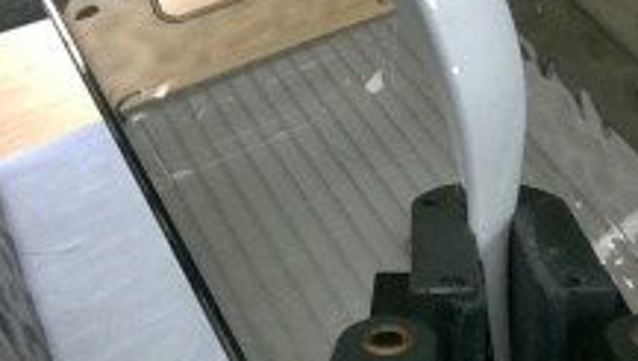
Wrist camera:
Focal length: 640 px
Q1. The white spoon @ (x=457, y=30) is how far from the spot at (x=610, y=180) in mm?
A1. Approximately 169 mm.

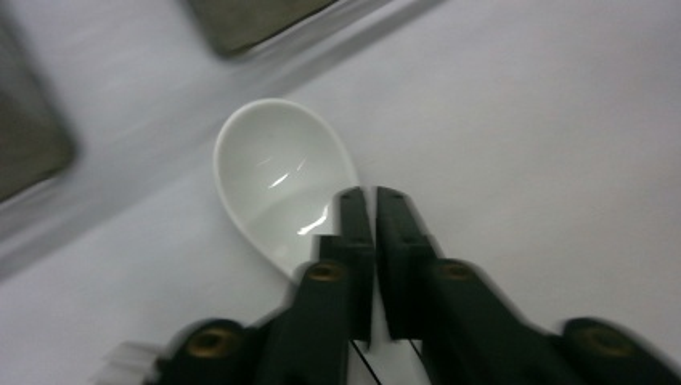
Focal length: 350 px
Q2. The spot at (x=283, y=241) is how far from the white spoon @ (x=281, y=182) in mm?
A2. Approximately 18 mm.

